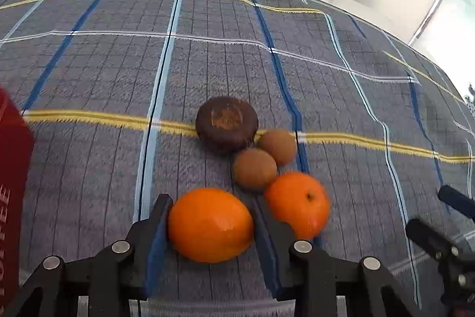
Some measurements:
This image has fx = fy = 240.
Operator: With a dark bar growing down from the image's top, would the orange near (x=210, y=224) stay uncovered longer than the dark round fruit near (x=228, y=122)?
Robot: yes
Operator: Scanning this photo from top to bottom, which do you reach first, the orange near (x=210, y=224) or the dark round fruit near (x=228, y=122)?
Robot: the dark round fruit
